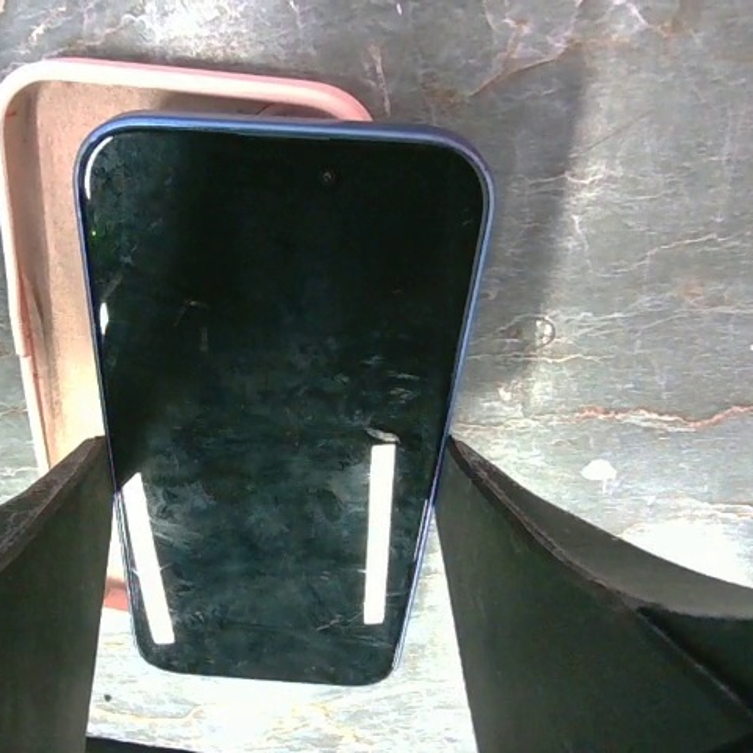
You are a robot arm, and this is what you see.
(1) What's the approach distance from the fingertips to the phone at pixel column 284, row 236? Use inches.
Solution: 0.4 inches
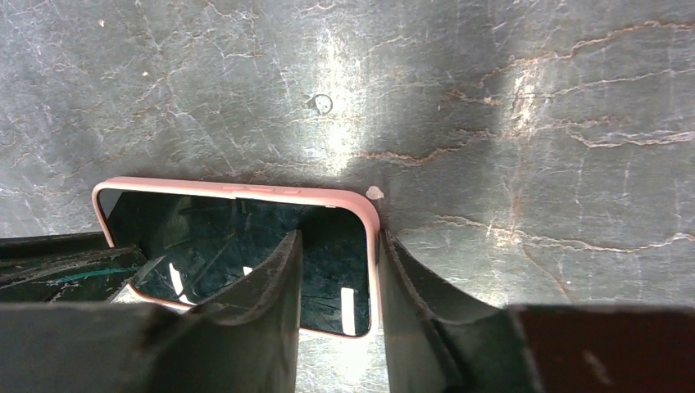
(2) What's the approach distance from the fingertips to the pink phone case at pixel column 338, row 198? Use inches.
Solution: 0.4 inches
